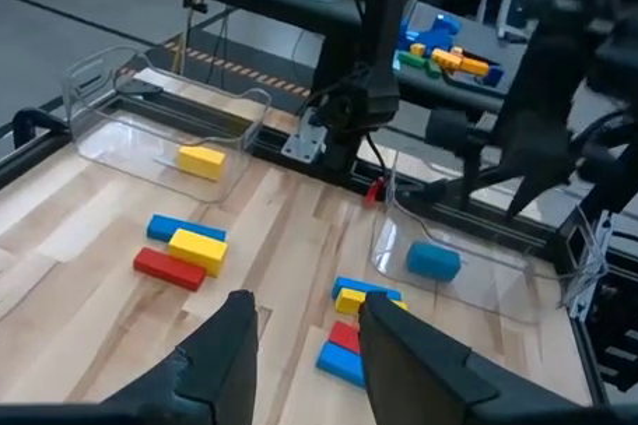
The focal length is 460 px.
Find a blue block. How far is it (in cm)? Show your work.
Position in the image: (434, 262)
Edge pixels: (407, 253), (460, 269)
Size in pixels = √((460 - 407)² + (269 - 253)²) = 55 px
Physical size ≈ 6.7 cm
Distance from the camera = focal length × physical size / size in pixels = 460 × 6.7 / 55 = 56.0 cm
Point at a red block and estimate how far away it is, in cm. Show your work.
Position in the image: (154, 262)
Edge pixels: (136, 257), (202, 281)
Size in pixels = √((202 - 136)² + (281 - 257)²) = 70 px
Physical size ≈ 7.7 cm
Distance from the camera = focal length × physical size / size in pixels = 460 × 7.7 / 70 = 50.6 cm
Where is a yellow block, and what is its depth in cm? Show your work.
Position in the image: (197, 249)
Edge pixels: (169, 243), (223, 261)
Size in pixels = √((223 - 169)² + (261 - 243)²) = 57 px
Physical size ≈ 6.4 cm
Distance from the camera = focal length × physical size / size in pixels = 460 × 6.4 / 57 = 51.6 cm
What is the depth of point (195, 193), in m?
0.617
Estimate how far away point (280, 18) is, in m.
0.976
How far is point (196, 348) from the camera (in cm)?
7.5
